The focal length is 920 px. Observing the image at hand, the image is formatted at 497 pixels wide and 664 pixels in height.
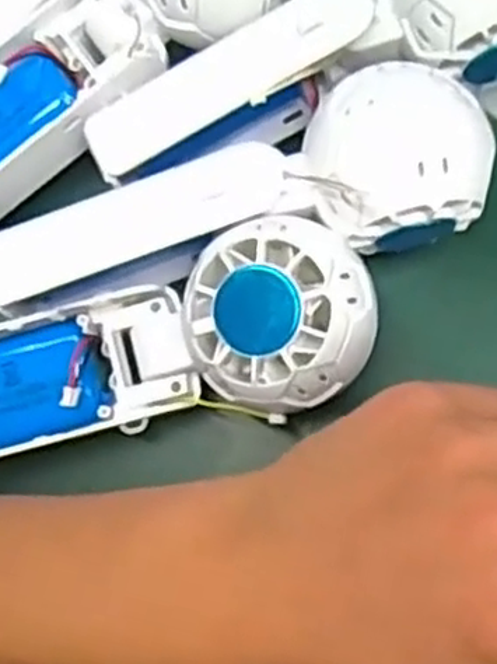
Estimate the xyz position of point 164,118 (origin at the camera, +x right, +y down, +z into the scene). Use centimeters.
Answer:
(-2.9, -7.4, 32.1)

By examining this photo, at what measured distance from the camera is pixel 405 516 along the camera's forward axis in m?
0.223

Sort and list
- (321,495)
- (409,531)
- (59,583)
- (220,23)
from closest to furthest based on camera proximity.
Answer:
(409,531)
(321,495)
(59,583)
(220,23)

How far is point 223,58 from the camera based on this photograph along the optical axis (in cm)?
32.0

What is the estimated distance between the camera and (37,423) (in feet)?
1.061

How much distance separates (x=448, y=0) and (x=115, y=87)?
0.117 metres

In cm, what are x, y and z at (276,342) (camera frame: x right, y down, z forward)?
(0.9, 0.3, 28.6)

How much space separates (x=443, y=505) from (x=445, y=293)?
136 millimetres

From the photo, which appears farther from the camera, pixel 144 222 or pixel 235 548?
pixel 144 222

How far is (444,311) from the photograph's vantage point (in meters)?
0.339

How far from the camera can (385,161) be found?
288 millimetres

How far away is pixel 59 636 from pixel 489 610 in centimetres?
14.5

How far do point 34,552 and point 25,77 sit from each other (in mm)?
169

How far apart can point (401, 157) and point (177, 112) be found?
0.083m

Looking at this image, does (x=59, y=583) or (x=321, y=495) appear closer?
(x=321, y=495)

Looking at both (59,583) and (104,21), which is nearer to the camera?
(59,583)

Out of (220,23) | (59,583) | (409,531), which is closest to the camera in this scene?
(409,531)

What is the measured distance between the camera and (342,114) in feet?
0.949

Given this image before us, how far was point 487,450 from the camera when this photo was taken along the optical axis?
0.742 feet

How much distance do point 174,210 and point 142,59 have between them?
0.059 m

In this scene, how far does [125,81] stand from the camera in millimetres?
326

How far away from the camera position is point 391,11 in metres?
0.318

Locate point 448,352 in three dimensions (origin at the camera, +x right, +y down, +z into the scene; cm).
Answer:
(7.5, 0.8, 34.0)
